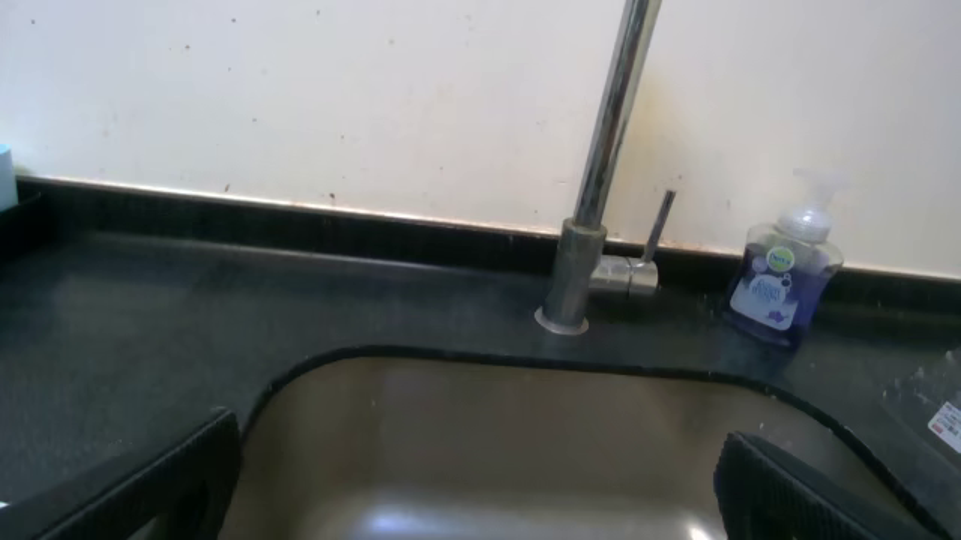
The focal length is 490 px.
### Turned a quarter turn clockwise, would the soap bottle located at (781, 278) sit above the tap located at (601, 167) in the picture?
No.

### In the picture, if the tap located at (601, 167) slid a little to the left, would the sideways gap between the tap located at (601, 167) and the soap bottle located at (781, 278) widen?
Yes.

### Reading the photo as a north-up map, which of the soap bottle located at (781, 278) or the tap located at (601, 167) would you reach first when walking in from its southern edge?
The soap bottle.

